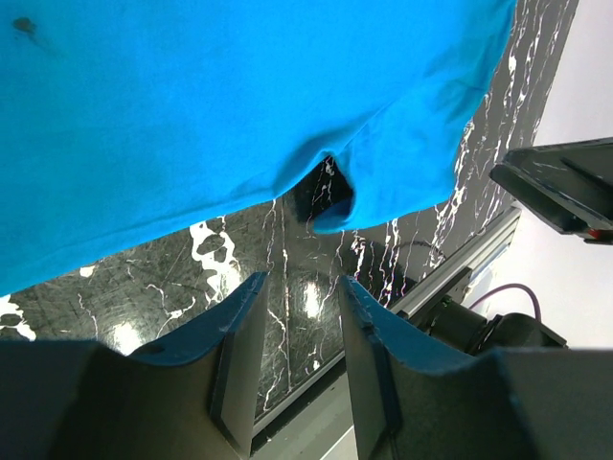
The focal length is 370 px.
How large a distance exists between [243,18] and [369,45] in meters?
0.094

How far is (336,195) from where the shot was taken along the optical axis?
26.8 cm

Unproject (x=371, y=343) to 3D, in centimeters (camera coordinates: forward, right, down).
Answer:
(8.2, 1.4, 2.4)

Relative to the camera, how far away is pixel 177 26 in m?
0.147

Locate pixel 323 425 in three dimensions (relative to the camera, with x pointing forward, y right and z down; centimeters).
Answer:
(39.7, 1.6, 20.5)

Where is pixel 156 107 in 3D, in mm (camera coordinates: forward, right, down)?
(154, -63, -52)

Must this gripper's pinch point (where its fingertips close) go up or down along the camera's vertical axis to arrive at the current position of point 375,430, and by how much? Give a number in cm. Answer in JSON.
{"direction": "down", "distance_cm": 2.1}

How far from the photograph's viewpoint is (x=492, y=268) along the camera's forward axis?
69.5cm

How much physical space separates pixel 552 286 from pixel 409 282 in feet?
1.465

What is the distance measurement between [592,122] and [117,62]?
65.3 cm

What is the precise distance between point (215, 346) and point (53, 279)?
4.57 inches

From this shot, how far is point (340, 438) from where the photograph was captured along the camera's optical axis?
448 millimetres

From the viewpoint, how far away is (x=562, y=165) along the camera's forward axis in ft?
0.842

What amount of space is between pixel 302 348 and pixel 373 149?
6.82 inches

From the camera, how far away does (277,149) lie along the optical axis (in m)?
0.209

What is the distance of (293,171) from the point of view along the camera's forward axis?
8.57 inches

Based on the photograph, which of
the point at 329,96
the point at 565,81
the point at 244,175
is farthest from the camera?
the point at 565,81

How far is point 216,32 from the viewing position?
159 millimetres

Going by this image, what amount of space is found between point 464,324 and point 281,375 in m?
0.281

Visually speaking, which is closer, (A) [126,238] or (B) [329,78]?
(A) [126,238]

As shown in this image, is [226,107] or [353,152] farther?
[353,152]

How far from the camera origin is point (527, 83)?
458mm

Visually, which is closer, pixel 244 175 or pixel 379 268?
pixel 244 175

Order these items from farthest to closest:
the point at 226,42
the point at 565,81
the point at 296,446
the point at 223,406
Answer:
the point at 565,81 > the point at 296,446 > the point at 226,42 > the point at 223,406

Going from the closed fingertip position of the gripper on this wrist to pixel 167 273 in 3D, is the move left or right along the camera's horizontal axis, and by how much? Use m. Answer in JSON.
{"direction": "left", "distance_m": 0.070}

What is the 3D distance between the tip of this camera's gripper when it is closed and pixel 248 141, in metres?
0.085

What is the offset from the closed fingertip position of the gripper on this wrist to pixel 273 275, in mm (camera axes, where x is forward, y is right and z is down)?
(104, -21, 9)
